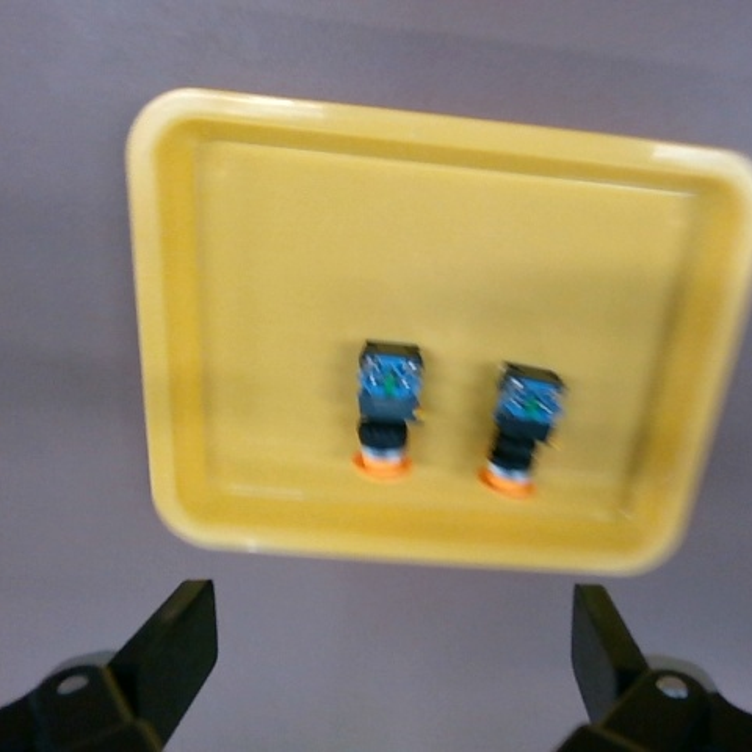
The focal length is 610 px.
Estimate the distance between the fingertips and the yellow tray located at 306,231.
23.9 centimetres
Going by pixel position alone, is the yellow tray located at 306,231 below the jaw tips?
no
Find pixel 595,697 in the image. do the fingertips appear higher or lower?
higher
